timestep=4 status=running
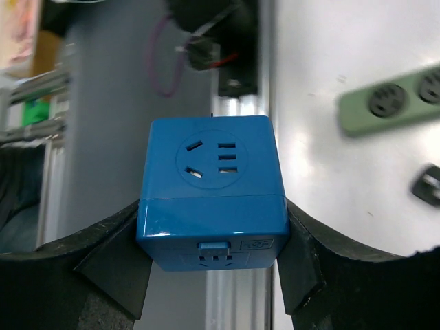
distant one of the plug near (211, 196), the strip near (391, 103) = strip
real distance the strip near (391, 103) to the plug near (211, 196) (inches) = 10.1
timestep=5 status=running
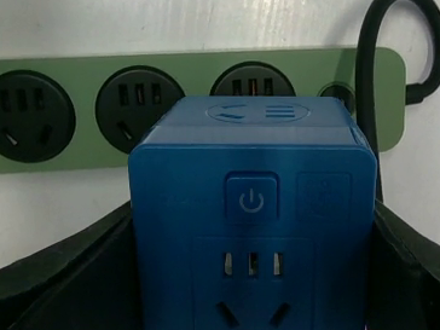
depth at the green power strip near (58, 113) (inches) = 7.6
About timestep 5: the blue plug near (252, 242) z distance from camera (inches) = 4.5
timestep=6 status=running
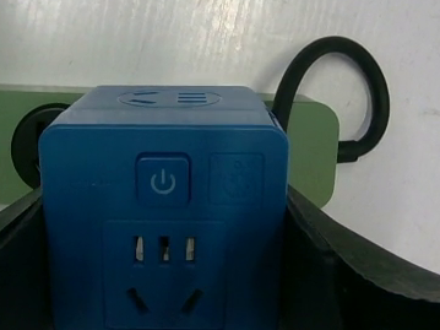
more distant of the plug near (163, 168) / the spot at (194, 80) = spot at (194, 80)
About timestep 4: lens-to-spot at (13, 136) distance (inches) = 28.4
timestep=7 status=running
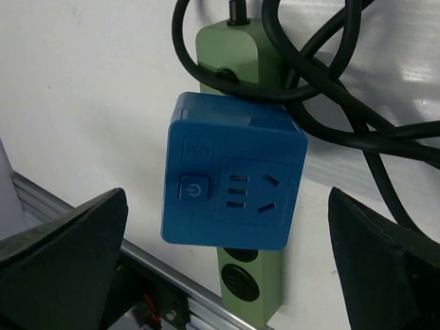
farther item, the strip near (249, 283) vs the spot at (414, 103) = strip near (249, 283)
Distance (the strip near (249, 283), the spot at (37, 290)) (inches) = 9.0
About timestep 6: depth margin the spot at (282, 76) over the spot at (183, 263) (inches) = 3.3
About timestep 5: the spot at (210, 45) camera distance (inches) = 8.5
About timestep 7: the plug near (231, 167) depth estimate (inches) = 6.2
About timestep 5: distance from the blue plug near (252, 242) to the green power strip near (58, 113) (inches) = 4.4
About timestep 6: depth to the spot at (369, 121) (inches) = 8.8
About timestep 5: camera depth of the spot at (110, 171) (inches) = 9.1
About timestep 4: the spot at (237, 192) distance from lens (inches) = 4.2
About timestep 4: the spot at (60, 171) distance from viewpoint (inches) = 24.9
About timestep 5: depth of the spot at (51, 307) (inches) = 3.2
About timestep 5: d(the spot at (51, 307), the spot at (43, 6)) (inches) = 6.5
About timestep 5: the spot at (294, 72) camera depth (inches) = 7.5
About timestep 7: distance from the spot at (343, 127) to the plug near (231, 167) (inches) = 3.5
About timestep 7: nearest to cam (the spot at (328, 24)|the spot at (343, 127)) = spot at (328, 24)
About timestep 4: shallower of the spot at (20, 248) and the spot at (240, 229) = spot at (240, 229)
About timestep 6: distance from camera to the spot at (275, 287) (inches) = 4.8
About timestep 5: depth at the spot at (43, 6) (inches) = 8.3
